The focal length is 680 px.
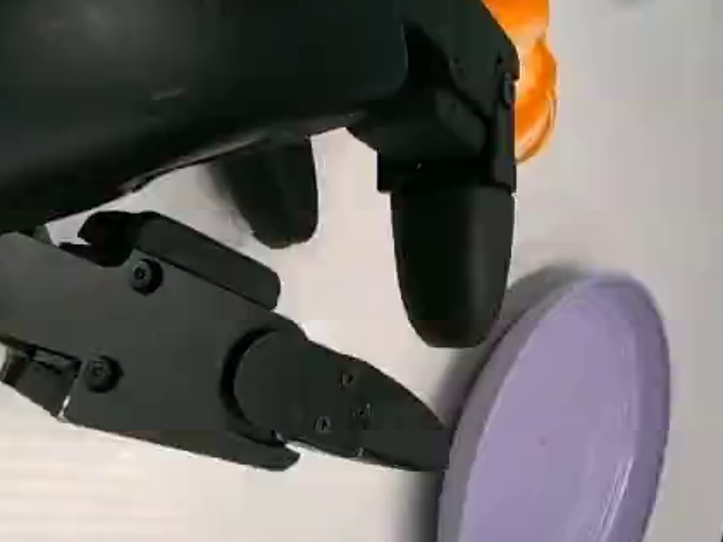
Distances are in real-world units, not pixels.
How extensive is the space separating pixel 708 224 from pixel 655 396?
0.141 m

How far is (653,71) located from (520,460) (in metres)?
0.221

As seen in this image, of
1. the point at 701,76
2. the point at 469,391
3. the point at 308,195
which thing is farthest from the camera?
the point at 701,76

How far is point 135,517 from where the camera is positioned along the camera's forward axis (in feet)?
0.610

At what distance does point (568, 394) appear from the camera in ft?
1.082

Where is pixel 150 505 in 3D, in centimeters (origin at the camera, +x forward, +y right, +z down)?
(18.9, -5.7, 6.4)

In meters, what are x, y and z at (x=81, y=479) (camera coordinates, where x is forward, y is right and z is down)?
(0.175, -0.070, 0.052)

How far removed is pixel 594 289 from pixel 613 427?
101 mm

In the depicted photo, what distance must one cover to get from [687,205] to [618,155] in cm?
10.1

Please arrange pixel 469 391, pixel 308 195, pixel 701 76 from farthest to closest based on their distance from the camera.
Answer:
pixel 701 76, pixel 469 391, pixel 308 195

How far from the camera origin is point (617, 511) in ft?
1.244

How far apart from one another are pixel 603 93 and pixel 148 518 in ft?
0.891

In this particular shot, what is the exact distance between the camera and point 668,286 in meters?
0.408

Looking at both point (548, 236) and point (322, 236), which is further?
point (548, 236)

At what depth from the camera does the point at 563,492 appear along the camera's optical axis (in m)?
0.340

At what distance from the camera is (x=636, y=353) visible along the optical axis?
367 millimetres

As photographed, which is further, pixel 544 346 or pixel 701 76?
pixel 701 76

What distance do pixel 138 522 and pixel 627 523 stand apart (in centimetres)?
29.5

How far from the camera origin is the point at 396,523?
258 mm

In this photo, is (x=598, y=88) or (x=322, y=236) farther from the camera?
(x=598, y=88)

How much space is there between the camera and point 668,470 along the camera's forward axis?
0.448 m

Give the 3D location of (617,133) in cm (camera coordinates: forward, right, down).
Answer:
(33.8, 13.1, -7.1)

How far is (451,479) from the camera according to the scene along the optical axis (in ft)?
0.832
